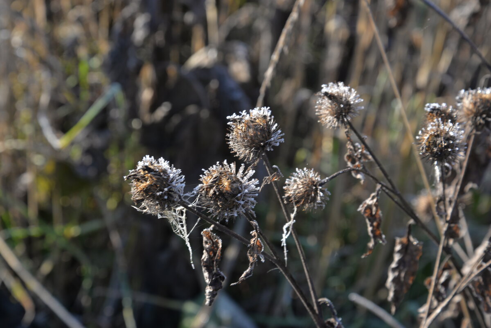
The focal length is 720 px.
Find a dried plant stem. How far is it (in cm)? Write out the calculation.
Location: (294, 236)
Endpoints: (263, 152), (319, 314)
Apparent size = √((319 − 263)² + (314 − 152)²) = 171 px
Actual size ≈ 7.5 cm
Depth = focal length × actual size / apparent size = 720 × 7.5 / 171 = 31.6 cm
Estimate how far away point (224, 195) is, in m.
0.282
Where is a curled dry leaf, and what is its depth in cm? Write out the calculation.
Location: (211, 264)
Endpoints: (210, 227), (211, 304)
Apparent size = √((211 − 210)² + (304 − 227)²) = 77 px
Actual size ≈ 3.2 cm
Depth = focal length × actual size / apparent size = 720 × 3.2 / 77 = 29.9 cm
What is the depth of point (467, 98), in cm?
34.2
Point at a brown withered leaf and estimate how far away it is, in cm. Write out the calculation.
Location: (403, 269)
Endpoints: (392, 313), (411, 236)
Apparent size = √((411 − 392)² + (313 − 236)²) = 79 px
Actual size ≈ 4.1 cm
Depth = focal length × actual size / apparent size = 720 × 4.1 / 79 = 37.4 cm
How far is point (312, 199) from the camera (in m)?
0.303
